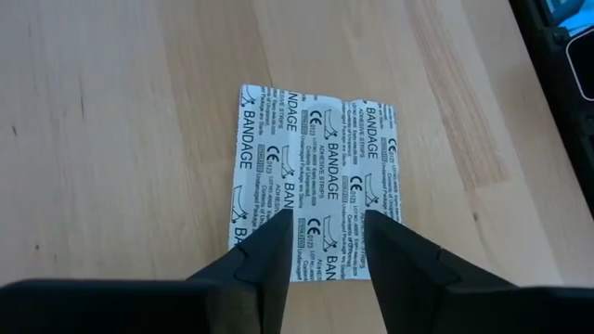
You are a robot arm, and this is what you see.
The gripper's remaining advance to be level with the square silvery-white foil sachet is 38 mm.
